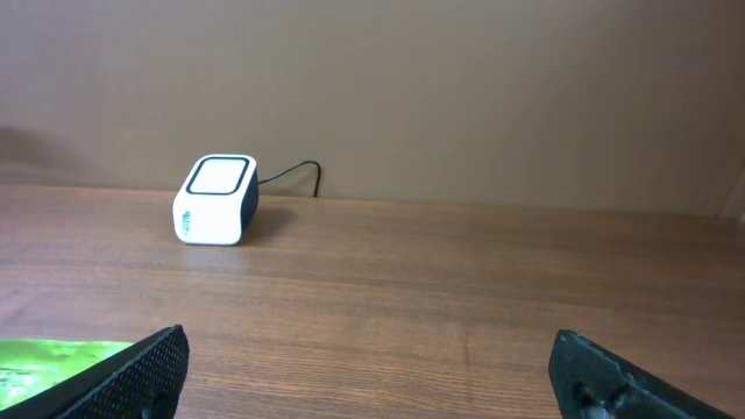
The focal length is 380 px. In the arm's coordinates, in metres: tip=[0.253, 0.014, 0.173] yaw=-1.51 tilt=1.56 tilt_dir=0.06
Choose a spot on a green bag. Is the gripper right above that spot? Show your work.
Green bag: at (47, 361)
Going straight down, the gripper lands: below the image
Error right in the image ≈ -0.270 m
Error up in the image ≈ 0.159 m
Image right, in the arm's axes = (cos(yaw), sin(yaw)) = (cos(-1.51), sin(-1.51)) = (0.061, -0.998)
Image up, in the arm's axes = (-sin(yaw), cos(yaw)) = (0.998, 0.061)
Move = error right * image right + error up * image up = -0.270 * (0.061, -0.998) + 0.159 * (0.998, 0.061) = (0.142, 0.279) m
Goal = tip + move = (0.253, 0.014) + (0.142, 0.279) = (0.395, 0.293) m
Length of the move = sqrt(0.142^2 + 0.279^2) = 0.313 m
Lined up (within 0.02 m)? 0.313 >= 0.02, so no
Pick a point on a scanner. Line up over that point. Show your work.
Scanner: at (218, 201)
Going straight down, the gripper lands: below the image
Error right in the image ≈ -0.190 m
Error up in the image ≈ 0.361 m
Image right, in the arm's axes = (cos(yaw), sin(yaw)) = (cos(-1.51), sin(-1.51)) = (0.061, -0.998)
Image up, in the arm's axes = (-sin(yaw), cos(yaw)) = (0.998, 0.061)
Move = error right * image right + error up * image up = -0.190 * (0.061, -0.998) + 0.361 * (0.998, 0.061) = (0.349, 0.212) m
Goal = tip + move = (0.253, 0.014) + (0.349, 0.212) = (0.602, 0.226) m
Length of the move = sqrt(0.349^2 + 0.212^2) = 0.408 m
Lined up to begin with (within 0.02 m)? 0.408 >= 0.02, so no
